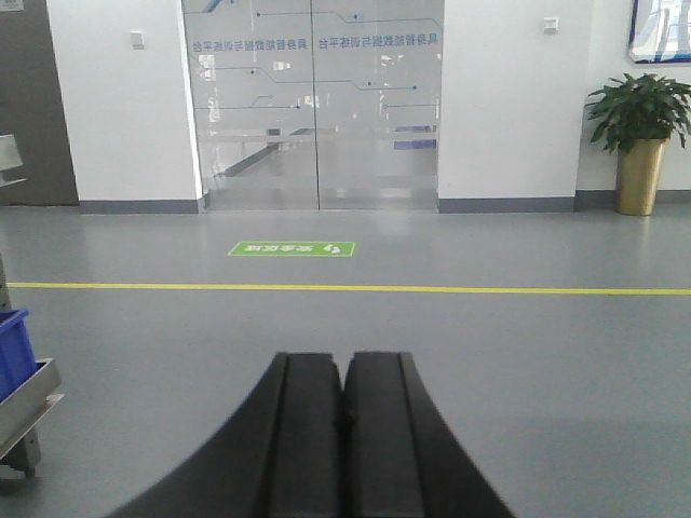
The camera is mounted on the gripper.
lens-to-point at 204,185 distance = 3.98 metres
direct distance the point at 176,241–the point at 580,348 = 2.37 metres
more distant of the point at 240,309 / the point at 176,241 = the point at 176,241
the point at 580,348 camera range = 1.94 metres
Euclidean the point at 611,81–the point at 258,227 = 2.57 metres
camera distance difference the point at 258,227 vs the point at 540,324 = 1.47 metres
the point at 204,185 distance from the point at 540,324 = 2.66 metres
depth to the point at 611,81 = 3.65 metres
